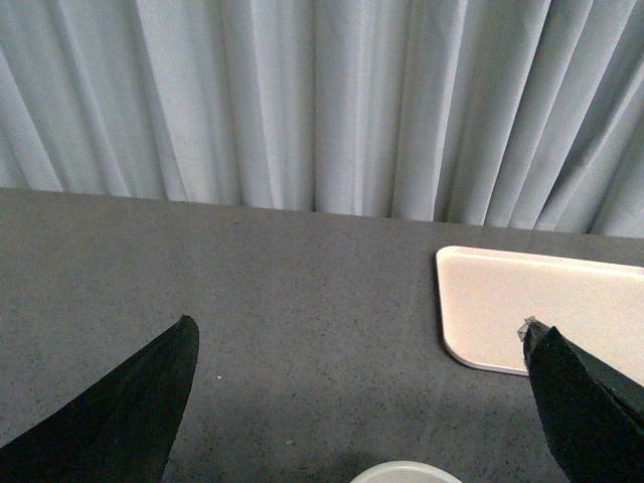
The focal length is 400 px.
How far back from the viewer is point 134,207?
714 millimetres

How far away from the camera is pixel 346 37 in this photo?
20.77 inches

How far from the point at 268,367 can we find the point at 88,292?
0.868 ft

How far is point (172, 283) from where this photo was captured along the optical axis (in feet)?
1.681

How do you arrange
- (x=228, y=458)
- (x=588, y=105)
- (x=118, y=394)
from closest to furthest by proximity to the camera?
(x=118, y=394)
(x=228, y=458)
(x=588, y=105)

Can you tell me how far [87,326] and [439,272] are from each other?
0.430m

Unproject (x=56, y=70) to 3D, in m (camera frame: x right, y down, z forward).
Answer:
(-0.420, -0.280, 0.631)

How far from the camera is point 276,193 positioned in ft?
2.301

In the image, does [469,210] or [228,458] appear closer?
[228,458]

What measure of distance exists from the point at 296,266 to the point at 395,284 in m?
0.136

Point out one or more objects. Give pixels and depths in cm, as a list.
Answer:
- pale pleated curtain (302,101): 62.4 cm

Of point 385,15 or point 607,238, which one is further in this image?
point 607,238

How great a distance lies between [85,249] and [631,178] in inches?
32.29

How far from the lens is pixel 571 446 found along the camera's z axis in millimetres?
83

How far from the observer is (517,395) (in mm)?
368

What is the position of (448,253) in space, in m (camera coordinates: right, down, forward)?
(0.184, 0.008, 0.583)

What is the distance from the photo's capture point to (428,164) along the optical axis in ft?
2.042

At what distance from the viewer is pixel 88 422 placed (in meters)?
0.065
